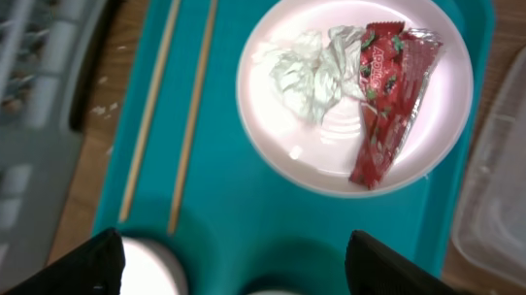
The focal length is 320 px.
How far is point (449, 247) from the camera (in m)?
0.25
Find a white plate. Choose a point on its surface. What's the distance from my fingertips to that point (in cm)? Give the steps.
Where the fingertips would meet: at (232, 246), depth ~ 9.5 cm
White plate: at (310, 151), depth ~ 27.6 cm
Ahead = object depth - fingertip depth = 27.6 - 9.5 = 18.1 cm
Right of the fingertips ~ 6.8 cm
Down from the fingertips ~ -1.6 cm
Distance = sqrt(ahead**2 + right**2 + down**2) = sqrt(18.1**2 + 6.8**2 + (-1.6)**2) = 19.4 cm
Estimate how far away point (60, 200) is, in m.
0.33
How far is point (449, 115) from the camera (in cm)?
24.5
